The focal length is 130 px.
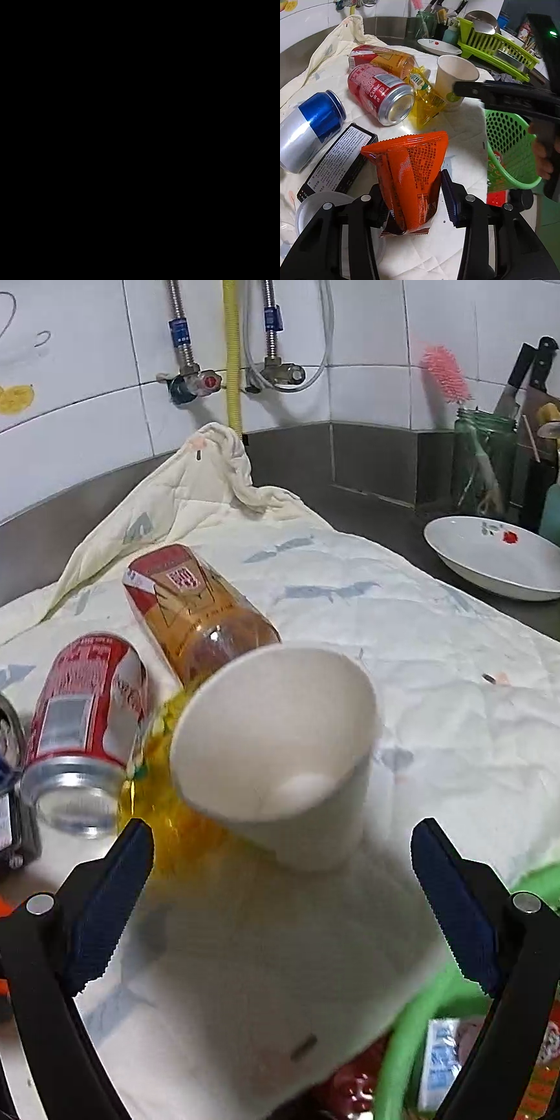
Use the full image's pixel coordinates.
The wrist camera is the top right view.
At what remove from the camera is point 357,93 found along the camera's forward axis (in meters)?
0.171

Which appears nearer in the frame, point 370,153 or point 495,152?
point 370,153

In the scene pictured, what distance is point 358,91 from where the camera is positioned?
0.166 metres

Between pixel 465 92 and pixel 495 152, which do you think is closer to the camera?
pixel 465 92

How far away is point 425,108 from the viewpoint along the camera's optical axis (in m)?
0.190

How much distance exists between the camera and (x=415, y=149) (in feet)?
0.276

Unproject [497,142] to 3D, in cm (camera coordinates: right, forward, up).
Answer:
(30.8, 46.4, -1.2)

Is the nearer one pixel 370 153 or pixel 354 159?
pixel 370 153

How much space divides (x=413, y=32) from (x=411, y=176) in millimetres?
741

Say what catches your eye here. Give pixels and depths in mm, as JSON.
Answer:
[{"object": "crinkled orange snack packet", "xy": [411, 172], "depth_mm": 80}]

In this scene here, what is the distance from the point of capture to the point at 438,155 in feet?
0.314

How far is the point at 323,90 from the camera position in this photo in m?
0.217

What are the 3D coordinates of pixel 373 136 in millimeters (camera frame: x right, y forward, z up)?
(-56, 156, 5)

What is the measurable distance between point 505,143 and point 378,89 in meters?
0.483

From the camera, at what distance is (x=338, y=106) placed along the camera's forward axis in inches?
5.53

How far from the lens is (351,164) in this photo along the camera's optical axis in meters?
0.132

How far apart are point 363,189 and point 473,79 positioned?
0.665 feet

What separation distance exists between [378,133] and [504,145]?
474mm
